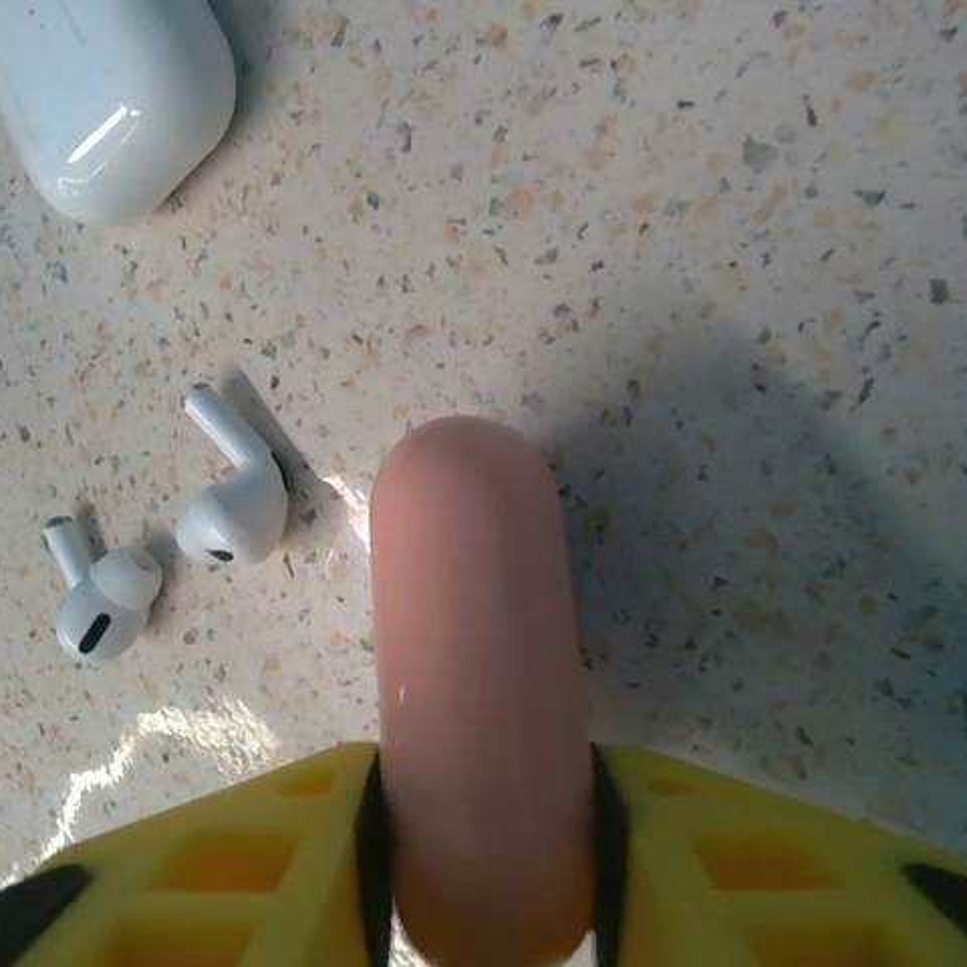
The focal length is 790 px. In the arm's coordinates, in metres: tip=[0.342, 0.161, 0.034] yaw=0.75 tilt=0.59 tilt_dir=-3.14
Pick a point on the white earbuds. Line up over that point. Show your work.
White earbuds: pixel (230, 506)
Where the gripper would land: (490, 784)
Error right in the image ≈ -0.053 m
Error up in the image ≈ 0.030 m
Image right, in the arm's axes = (cos(yaw), sin(yaw)) = (cos(0.75), sin(0.75)) = (0.732, 0.682)
Image up, in the arm's axes = (-sin(yaw), cos(yaw)) = (-0.682, 0.732)
Move = error right * image right + error up * image up = -0.053 * (0.732, 0.682) + 0.030 * (-0.682, 0.732) = (-0.059, -0.014) m
Target = tip + move = (0.342, 0.161) + (-0.059, -0.014) = (0.283, 0.147) m
Length of the move = sqrt((-0.059)^2 + (-0.014)^2) = 0.061 m
Lined up to begin with (within 0.02 m)? 0.061 >= 0.02, so no
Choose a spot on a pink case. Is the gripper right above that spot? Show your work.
Pink case: pixel (476, 607)
Where the gripper would land: (490, 784)
Error right in the image ≈ 0.006 m
Error up in the image ≈ 0.024 m
Image right, in the arm's axes = (cos(yaw), sin(yaw)) = (cos(0.75), sin(0.75)) = (0.732, 0.682)
Image up, in the arm's axes = (-sin(yaw), cos(yaw)) = (-0.682, 0.732)
Move = error right * image right + error up * image up = 0.006 * (0.732, 0.682) + 0.024 * (-0.682, 0.732) = (-0.012, 0.022) m
Target = tip + move = (0.342, 0.161) + (-0.012, 0.022) = (0.330, 0.183) m
Length of the move = sqrt((-0.012)^2 + 0.022^2) = 0.025 m
Lined up (within 0.02 m)? 0.025 >= 0.02, so no
